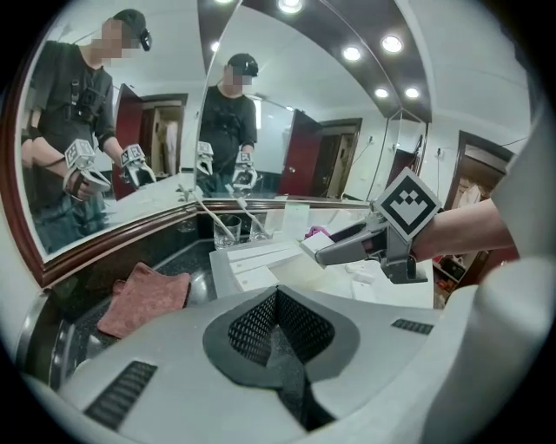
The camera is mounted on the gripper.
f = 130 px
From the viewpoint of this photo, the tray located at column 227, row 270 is 25.4cm away.
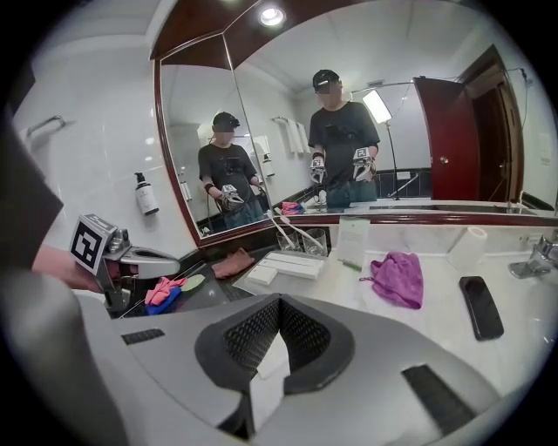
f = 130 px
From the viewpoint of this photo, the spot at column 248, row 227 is 56.5cm away.
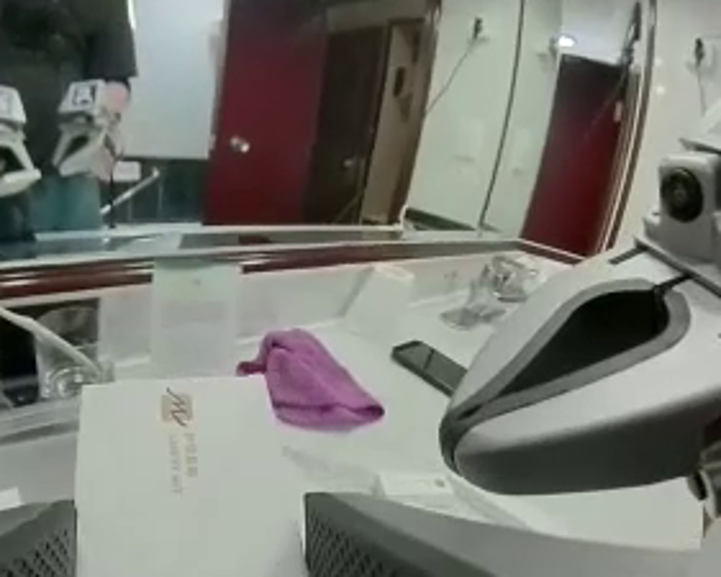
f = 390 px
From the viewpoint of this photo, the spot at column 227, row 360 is 38.5cm away.
